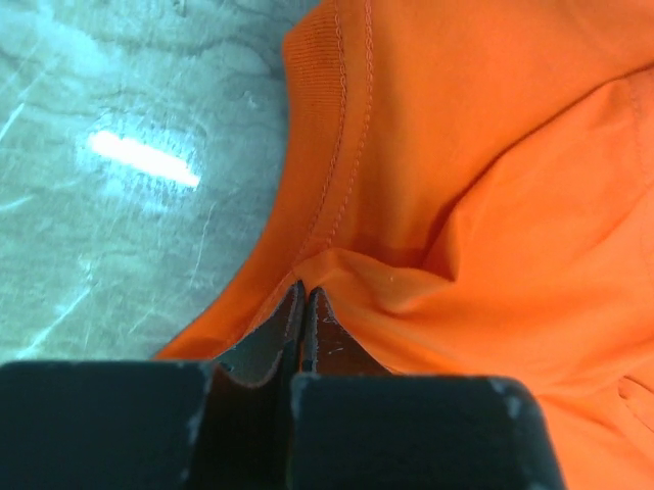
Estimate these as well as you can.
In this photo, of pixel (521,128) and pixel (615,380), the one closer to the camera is pixel (521,128).
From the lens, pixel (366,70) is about 0.131 meters away.
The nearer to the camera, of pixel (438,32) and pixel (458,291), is pixel (438,32).
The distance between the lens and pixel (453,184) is 0.157 meters.
